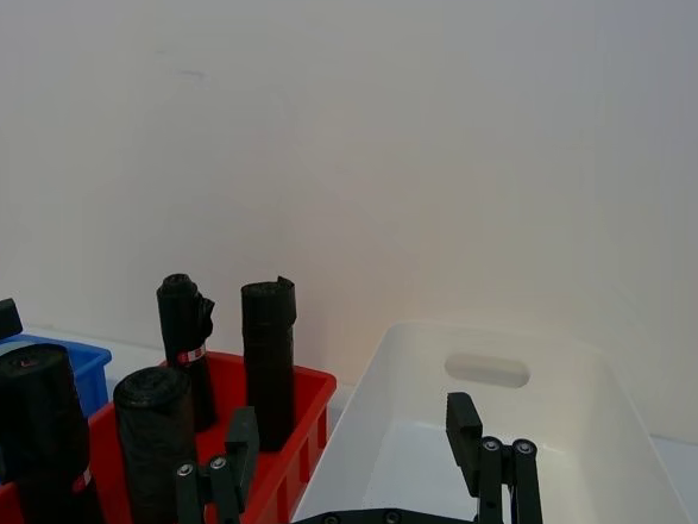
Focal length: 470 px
I'd like the distance from the camera to the spot at <609, 475>.
A) 74.7 centimetres
B) 35.5 centimetres
C) 16.9 centimetres
D) 8.0 centimetres
Answer:
B) 35.5 centimetres
What's the z-distance of the spot at <324, 173> from the camera?
A) 74.3 centimetres
B) 49.5 centimetres
Answer:
B) 49.5 centimetres
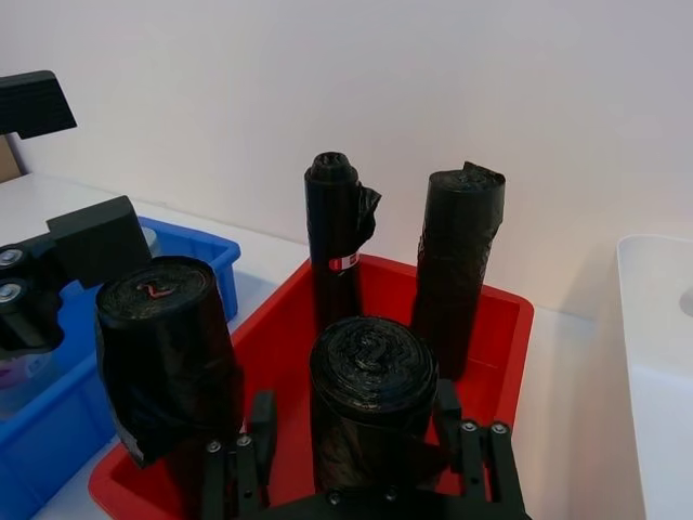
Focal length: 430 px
I'd like the distance from the camera to the spot at <325, 187>.
A) 28.5 centimetres
B) 14.4 centimetres
Answer:
A) 28.5 centimetres
What's the z-distance of the spot at <509, 137> from the camera?
A) 35.1 centimetres
B) 65.2 centimetres
C) 224.7 centimetres
D) 121.0 centimetres
Answer:
A) 35.1 centimetres
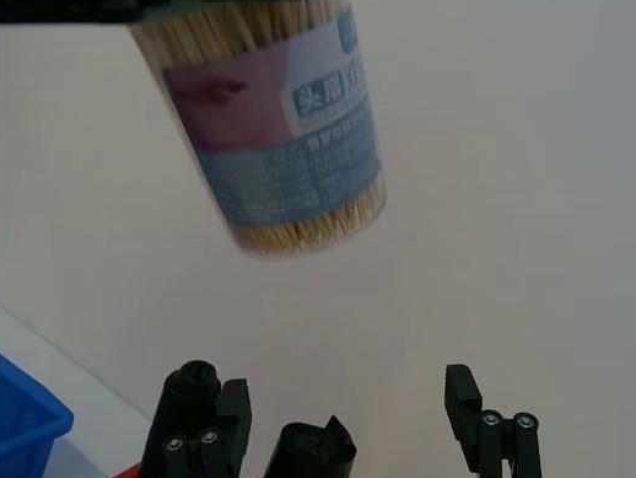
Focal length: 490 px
I'd like the distance from the camera to the spot at <68, 205>.
A) 55.5 centimetres
B) 119.1 centimetres
Answer:
A) 55.5 centimetres
What's the z-distance of the spot at <236, 449> from the camera?
A) 39.1 centimetres
B) 21.9 centimetres
C) 12.3 centimetres
D) 6.9 centimetres
Answer:
C) 12.3 centimetres
